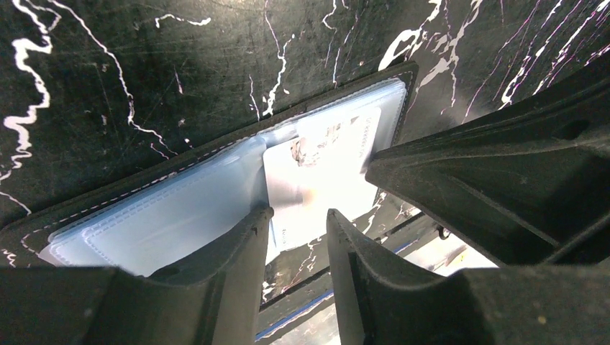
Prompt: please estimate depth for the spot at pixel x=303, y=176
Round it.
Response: Looks like 0.14m.

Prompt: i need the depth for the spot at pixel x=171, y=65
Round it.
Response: About 0.08m from the camera.

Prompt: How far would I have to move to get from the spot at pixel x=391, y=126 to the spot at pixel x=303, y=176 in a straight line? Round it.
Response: That's roughly 0.05m.

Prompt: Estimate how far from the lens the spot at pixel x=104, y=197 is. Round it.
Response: The camera is 0.10m from the spot at pixel x=104, y=197.

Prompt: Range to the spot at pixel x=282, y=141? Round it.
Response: It's about 0.12m away.

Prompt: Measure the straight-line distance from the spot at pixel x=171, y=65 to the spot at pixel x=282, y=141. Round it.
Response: Best guess: 0.05m.

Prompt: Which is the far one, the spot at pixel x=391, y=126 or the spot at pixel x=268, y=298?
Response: The spot at pixel x=268, y=298.

